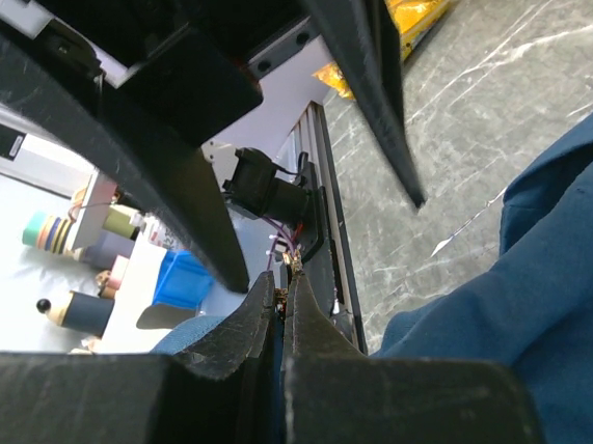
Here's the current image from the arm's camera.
[request] How far from the camera would you say pixel (416,268) is in inches? Number only.
[reply] 14.5
[request] How far from the camera would you say pixel (582,355) is in inches? Number only.
[reply] 6.7
[request] How far from the camera would you say pixel (355,196) is in inches? Number only.
[reply] 20.7
[request] How far from the camera would you say pixel (427,218) is in inches? Number only.
[reply] 15.0
[request] How far from the camera would you say pixel (86,276) is in inches? Number only.
[reply] 104.9
[request] How far from the camera would you say pixel (512,12) is in inches? Number only.
[reply] 15.0
